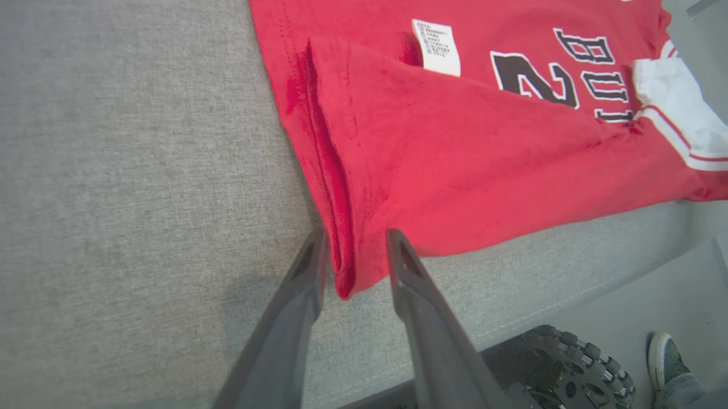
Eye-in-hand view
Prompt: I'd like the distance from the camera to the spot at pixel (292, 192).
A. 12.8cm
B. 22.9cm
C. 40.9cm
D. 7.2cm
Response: A

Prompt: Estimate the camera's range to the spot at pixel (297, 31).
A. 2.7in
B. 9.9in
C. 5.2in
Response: C

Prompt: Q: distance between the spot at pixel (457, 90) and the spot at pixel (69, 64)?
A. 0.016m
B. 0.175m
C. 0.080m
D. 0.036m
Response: B

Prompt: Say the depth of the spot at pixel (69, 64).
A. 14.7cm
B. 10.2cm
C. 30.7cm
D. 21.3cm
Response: B

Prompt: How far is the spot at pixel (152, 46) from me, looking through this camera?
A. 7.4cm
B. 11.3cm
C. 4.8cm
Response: B

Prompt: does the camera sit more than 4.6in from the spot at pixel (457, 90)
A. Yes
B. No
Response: A

